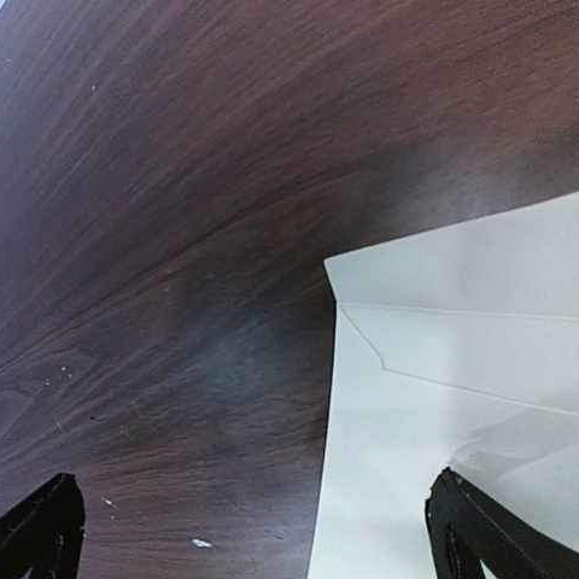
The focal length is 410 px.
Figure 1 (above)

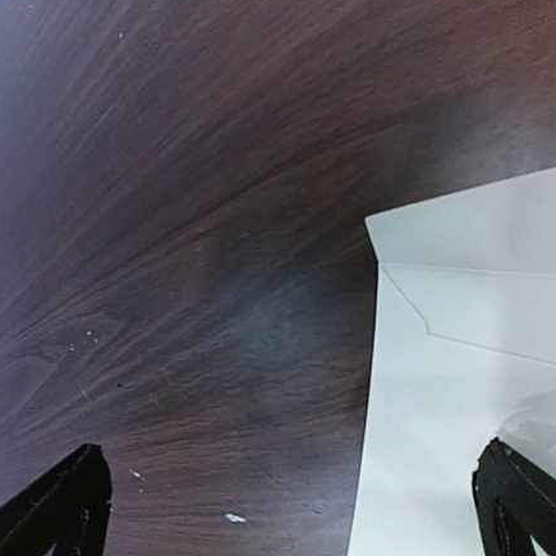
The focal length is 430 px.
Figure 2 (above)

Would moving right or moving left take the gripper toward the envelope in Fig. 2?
right
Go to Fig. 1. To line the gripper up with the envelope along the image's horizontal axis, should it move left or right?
right
